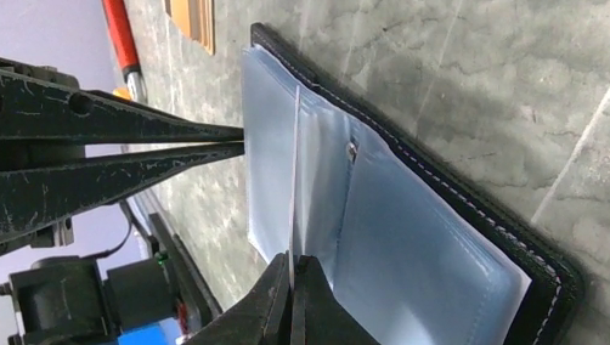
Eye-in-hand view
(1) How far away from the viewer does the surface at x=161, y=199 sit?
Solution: The depth is 560 mm.
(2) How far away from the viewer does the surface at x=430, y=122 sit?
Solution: The depth is 130 mm.
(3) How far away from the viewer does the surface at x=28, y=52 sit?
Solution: The depth is 652 mm.
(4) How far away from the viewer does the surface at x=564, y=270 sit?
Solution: The depth is 98 mm.
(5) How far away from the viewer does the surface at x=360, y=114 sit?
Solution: The depth is 153 mm.
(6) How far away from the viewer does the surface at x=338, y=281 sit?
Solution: The depth is 177 mm.
